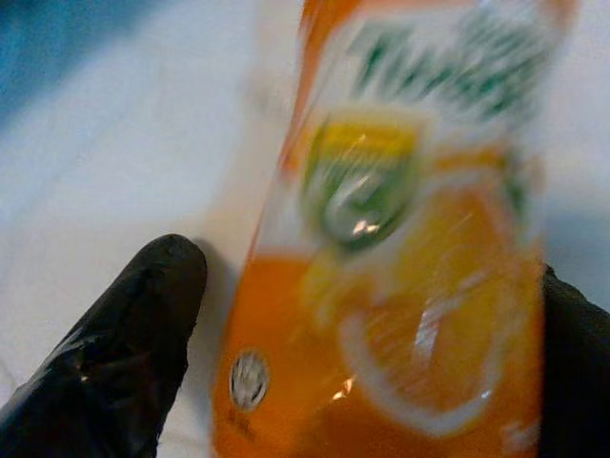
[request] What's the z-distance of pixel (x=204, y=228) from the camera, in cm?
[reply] roughly 11 cm
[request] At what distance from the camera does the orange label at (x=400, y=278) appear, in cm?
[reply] roughly 6 cm
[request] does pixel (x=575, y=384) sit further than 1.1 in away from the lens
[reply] yes
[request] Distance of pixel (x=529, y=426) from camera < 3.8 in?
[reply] yes
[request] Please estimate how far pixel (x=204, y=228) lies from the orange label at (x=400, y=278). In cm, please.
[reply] roughly 6 cm
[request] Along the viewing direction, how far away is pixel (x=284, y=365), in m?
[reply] roughly 0.06 m
